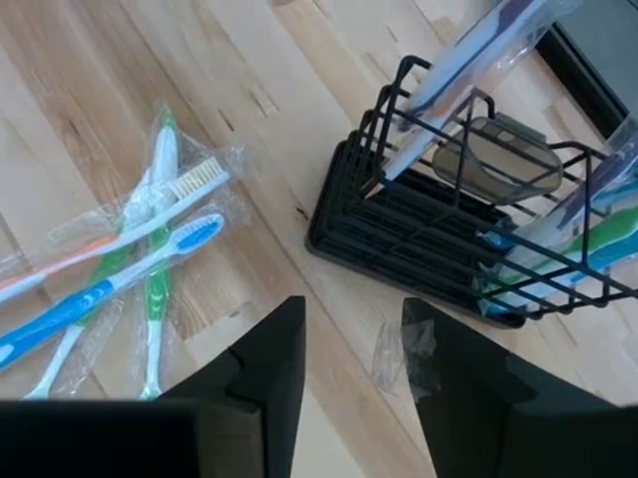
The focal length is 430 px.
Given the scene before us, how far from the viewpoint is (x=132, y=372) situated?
0.218 meters

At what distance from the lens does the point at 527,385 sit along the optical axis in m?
0.063

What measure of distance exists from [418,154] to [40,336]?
0.681 ft

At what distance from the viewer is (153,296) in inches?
8.98

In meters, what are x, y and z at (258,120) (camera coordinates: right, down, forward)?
(-0.041, -0.080, 0.290)

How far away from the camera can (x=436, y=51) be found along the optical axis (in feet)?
1.202

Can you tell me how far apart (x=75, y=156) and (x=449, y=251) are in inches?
9.08

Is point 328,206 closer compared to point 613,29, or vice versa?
point 328,206

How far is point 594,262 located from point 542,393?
0.632ft

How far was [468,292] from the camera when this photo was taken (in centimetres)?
27.0

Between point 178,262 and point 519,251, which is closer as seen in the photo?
point 178,262

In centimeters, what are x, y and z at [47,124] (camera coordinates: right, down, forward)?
(-15.6, -6.6, 24.5)

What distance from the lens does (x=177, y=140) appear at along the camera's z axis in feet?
0.862

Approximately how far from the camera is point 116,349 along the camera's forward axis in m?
0.219

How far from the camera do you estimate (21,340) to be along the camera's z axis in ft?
0.655

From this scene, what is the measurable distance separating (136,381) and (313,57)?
24.8 centimetres

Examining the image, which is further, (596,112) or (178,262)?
(596,112)

